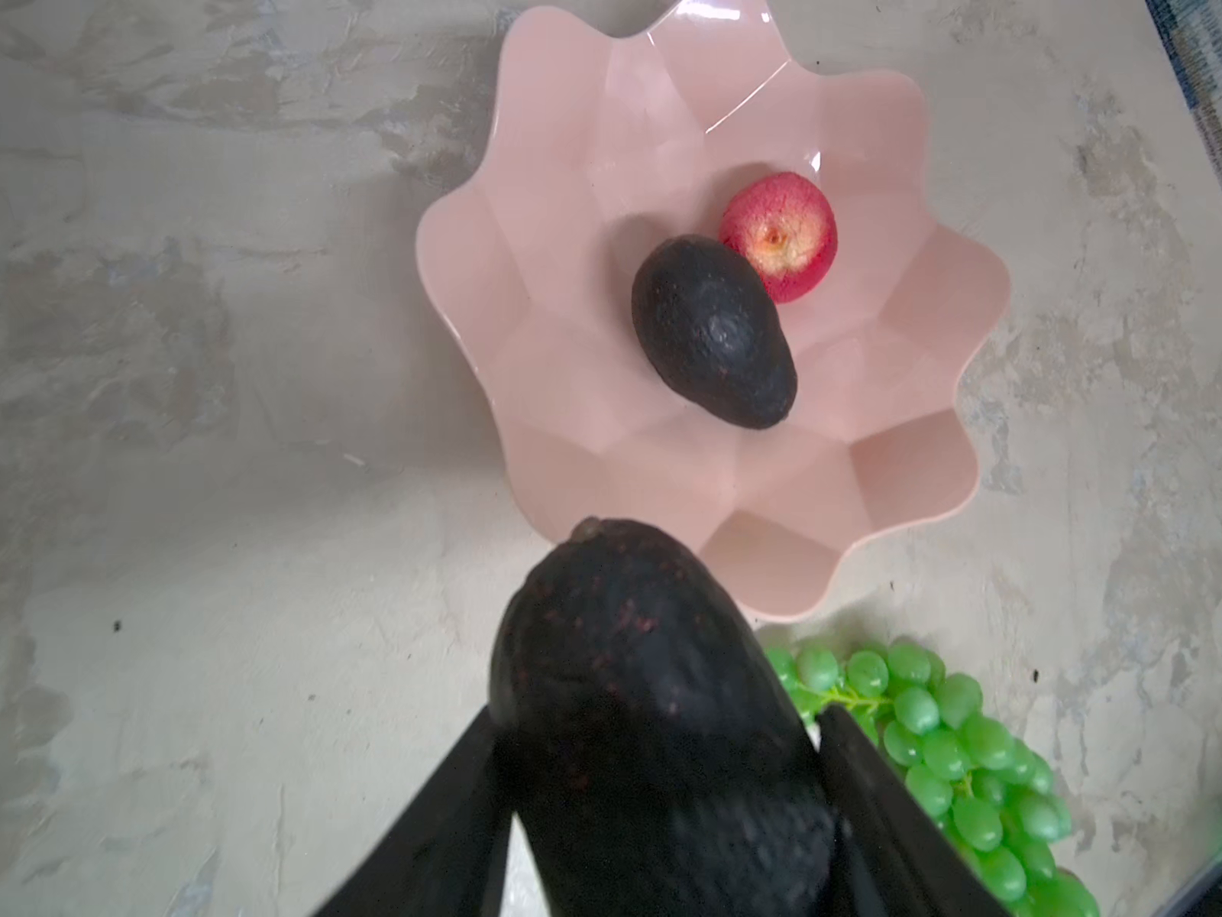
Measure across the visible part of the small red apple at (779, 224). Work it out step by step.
True size ≈ 5.4 cm
Edge pixels: (746, 187), (824, 276)
Apparent size = √((824 - 746)² + (276 - 187)²) = 118 px
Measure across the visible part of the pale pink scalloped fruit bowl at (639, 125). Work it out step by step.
True size ≈ 23.6 cm
Edge pixels: (450, 194), (957, 381)
Apparent size = √((957 - 450)² + (381 - 194)²) = 540 px
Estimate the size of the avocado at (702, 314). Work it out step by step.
True size ≈ 8.7 cm
Edge pixels: (664, 242), (762, 428)
Apparent size = √((762 - 664)² + (428 - 242)²) = 210 px
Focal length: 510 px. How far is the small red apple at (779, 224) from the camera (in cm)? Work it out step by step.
Distance from the camera = focal length × true size / apparent size = 510 × 5.4 / 118 = 23.3 cm
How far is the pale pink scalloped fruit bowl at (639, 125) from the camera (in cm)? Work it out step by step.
Distance from the camera = focal length × true size / apparent size = 510 × 23.6 / 540 = 22.3 cm
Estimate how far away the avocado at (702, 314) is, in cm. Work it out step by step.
Distance from the camera = focal length × true size / apparent size = 510 × 8.7 / 210 = 21.1 cm
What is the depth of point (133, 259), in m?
0.210
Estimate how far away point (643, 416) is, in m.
0.242
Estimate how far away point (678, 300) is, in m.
0.209
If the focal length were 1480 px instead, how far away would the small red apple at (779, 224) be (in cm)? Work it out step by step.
Distance from the camera = focal length × true size / apparent size = 1480 × 5.4 / 118 = 67.7 cm
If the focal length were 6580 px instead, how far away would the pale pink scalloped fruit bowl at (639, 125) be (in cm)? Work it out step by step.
Distance from the camera = focal length × true size / apparent size = 6580 × 23.6 / 540 = 287.6 cm
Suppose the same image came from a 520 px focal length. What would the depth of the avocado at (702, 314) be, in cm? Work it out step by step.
Distance from the camera = focal length × true size / apparent size = 520 × 8.7 / 210 = 21.5 cm
